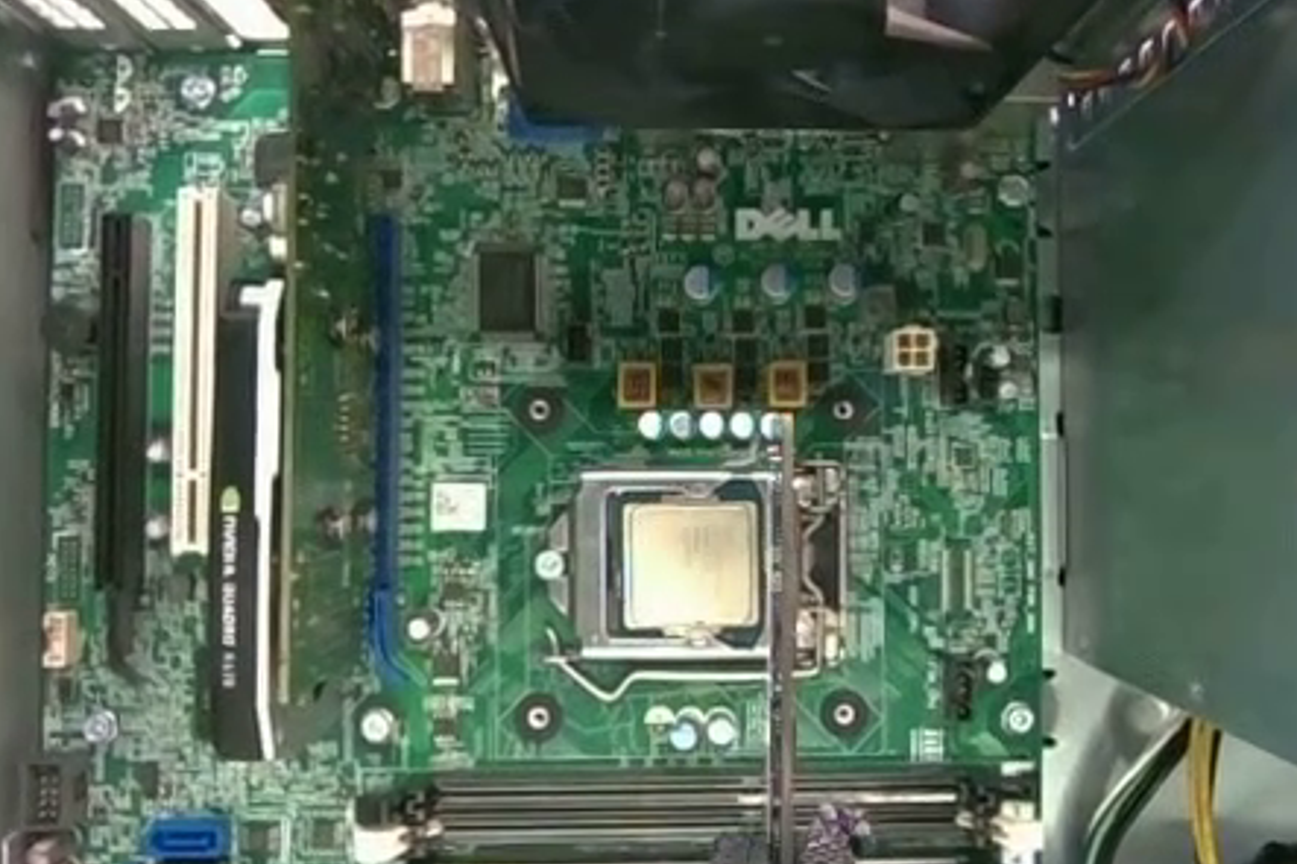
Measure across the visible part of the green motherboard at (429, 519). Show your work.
True size: about 24.4 cm
Edges: (48, 506), (1037, 542)
Size in pixels = sqrt((1037 - 48)^2 + (542 - 506)^2) = 990 px
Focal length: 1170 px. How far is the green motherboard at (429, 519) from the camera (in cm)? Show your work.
Distance from the camera = focal length * true size / size in pixels = 1170 * 24.4 / 990 = 28.8 cm
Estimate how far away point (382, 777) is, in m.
0.281
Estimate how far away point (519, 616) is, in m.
0.285
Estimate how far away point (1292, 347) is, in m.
0.189
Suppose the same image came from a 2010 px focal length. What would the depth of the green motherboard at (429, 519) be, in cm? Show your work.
Distance from the camera = focal length * true size / size in pixels = 2010 * 24.4 / 990 = 49.5 cm
